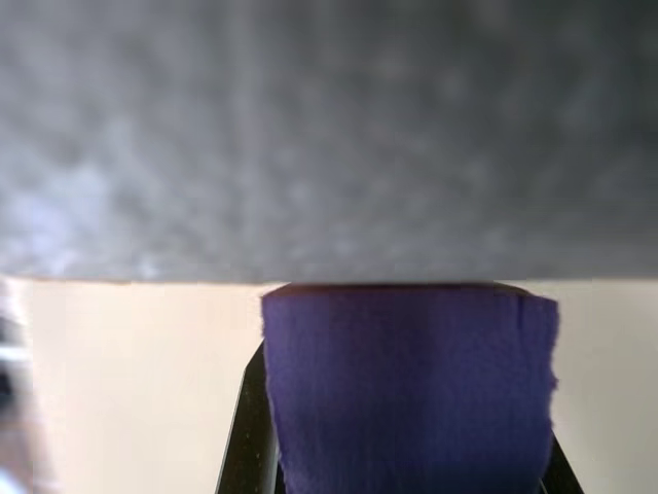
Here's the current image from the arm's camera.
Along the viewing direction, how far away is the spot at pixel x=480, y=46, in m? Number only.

0.034

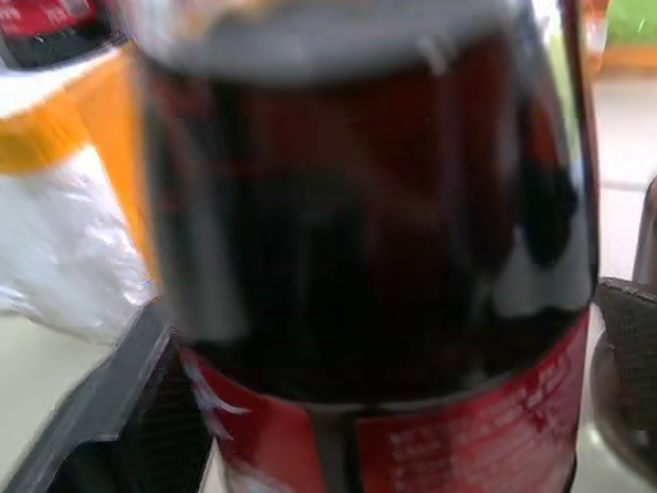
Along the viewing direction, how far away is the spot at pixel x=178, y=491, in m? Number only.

0.066

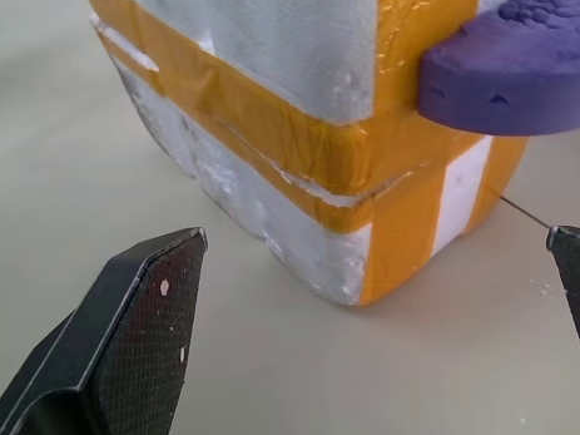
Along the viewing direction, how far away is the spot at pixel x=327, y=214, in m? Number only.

0.203

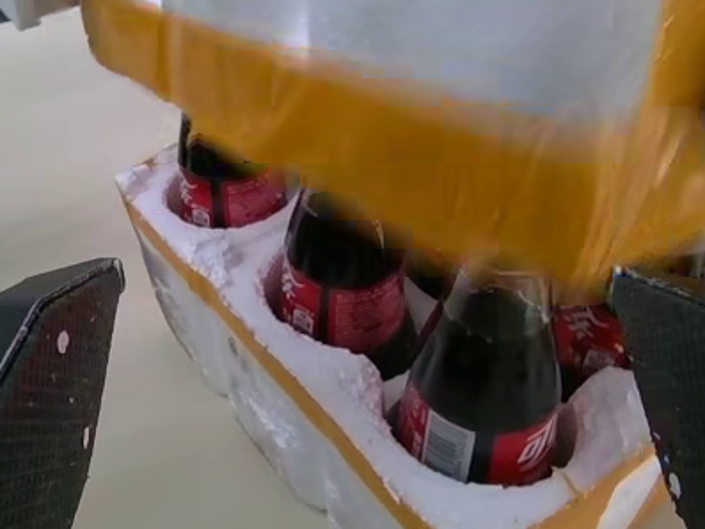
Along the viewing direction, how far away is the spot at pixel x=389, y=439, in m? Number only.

0.236

